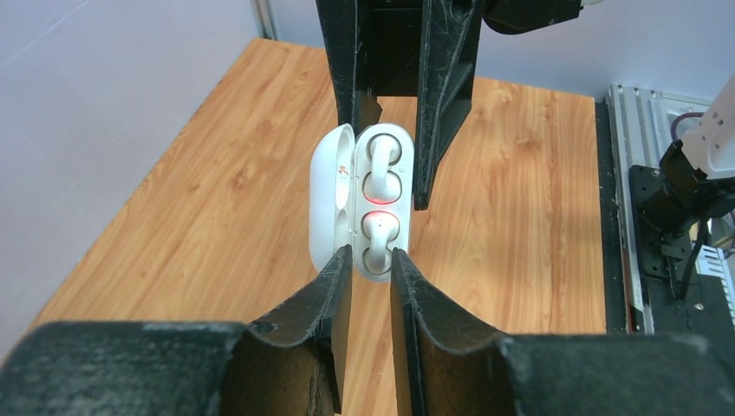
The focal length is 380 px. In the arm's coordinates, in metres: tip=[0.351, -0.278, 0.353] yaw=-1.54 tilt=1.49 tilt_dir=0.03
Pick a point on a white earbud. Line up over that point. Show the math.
White earbud: at (381, 224)
Spot straight below the gripper: (371, 258)
Error right in the picture: about 0.004 m
Error up in the picture: about 0.010 m
Picture right, in the arm's axes = (cos(yaw), sin(yaw)) = (cos(-1.54), sin(-1.54)) = (0.031, -1.000)
Picture up, in the arm's axes = (-sin(yaw), cos(yaw)) = (1.000, 0.031)
Move = error right * picture right + error up * picture up = 0.004 * (0.031, -1.000) + 0.010 * (1.000, 0.031) = (0.010, -0.004) m
New position = tip + move = (0.351, -0.278) + (0.010, -0.004) = (0.361, -0.282) m
Distance to move = sqrt(0.010^2 + (-0.004)^2) = 0.011 m
Already lined up (within 0.02 m)? 0.011 < 0.02, so yes
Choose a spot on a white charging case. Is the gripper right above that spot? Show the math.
White charging case: at (341, 205)
Spot straight below the gripper: (371, 258)
Error right in the picture: about -0.011 m
Error up in the picture: about 0.013 m
Picture right, in the arm's axes = (cos(yaw), sin(yaw)) = (cos(-1.54), sin(-1.54)) = (0.031, -1.000)
Picture up, in the arm's axes = (-sin(yaw), cos(yaw)) = (1.000, 0.031)
Move = error right * picture right + error up * picture up = -0.011 * (0.031, -1.000) + 0.013 * (1.000, 0.031) = (0.013, 0.011) m
New position = tip + move = (0.351, -0.278) + (0.013, 0.011) = (0.364, -0.267) m
Distance to move = sqrt(0.013^2 + 0.011^2) = 0.017 m
Lined up (within 0.02 m)? 0.017 < 0.02, so yes
